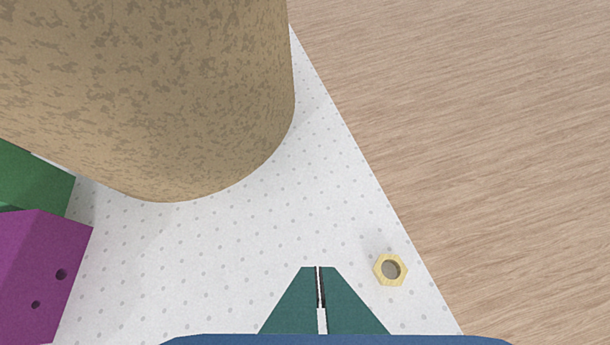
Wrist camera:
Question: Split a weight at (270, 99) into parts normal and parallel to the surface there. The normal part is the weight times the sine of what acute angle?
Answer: 3°

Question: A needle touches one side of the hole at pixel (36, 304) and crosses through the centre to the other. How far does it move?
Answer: 0.4 cm

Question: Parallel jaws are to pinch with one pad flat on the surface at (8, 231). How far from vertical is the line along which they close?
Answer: 0°

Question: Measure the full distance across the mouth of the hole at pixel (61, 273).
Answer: 0.7 cm

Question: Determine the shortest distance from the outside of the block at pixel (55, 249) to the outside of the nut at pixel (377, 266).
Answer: 18.3 cm

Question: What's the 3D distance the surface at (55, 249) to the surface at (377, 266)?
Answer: 18.7 cm

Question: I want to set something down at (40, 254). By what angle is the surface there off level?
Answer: 90°

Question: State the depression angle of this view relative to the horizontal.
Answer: 61°

